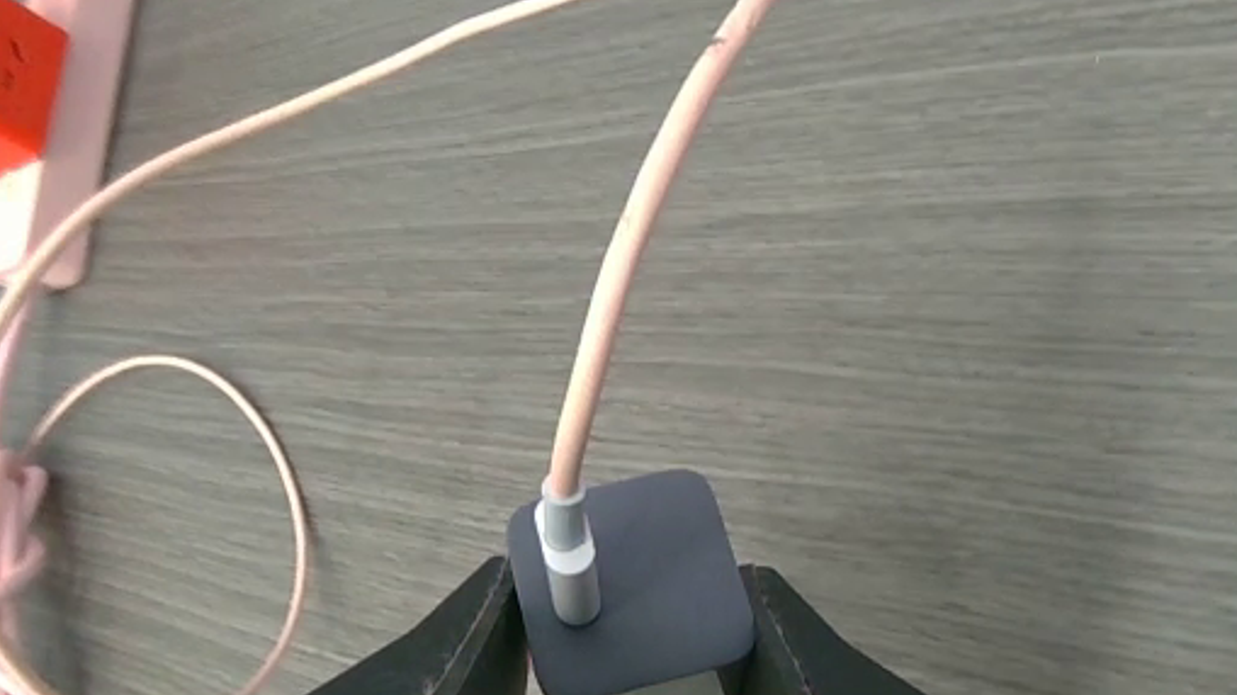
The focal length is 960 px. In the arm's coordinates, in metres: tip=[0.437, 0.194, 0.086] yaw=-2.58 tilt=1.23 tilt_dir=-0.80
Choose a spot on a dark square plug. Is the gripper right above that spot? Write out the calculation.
Dark square plug: pixel (645, 584)
Spot straight below the gripper: (634, 587)
Gap right in the image ≈ 0.012 m
Gap up in the image ≈ -0.003 m
Image right, in the arm's axes = (cos(yaw), sin(yaw)) = (cos(-2.58), sin(-2.58)) = (-0.846, -0.533)
Image up, in the arm's axes = (-sin(yaw), cos(yaw)) = (0.533, -0.846)
Move = gap right × image right + gap up × image up = 0.012 × (-0.846, -0.533) + (-0.003) × (0.533, -0.846) = (-0.012, -0.004) m
New position = tip + move = (0.437, 0.194) + (-0.012, -0.004) = (0.425, 0.190) m
Distance to move = √((-0.012)² + (-0.004)²) = 0.013 m
Lined up (within 0.02 m)? 0.013 < 0.02, so yes
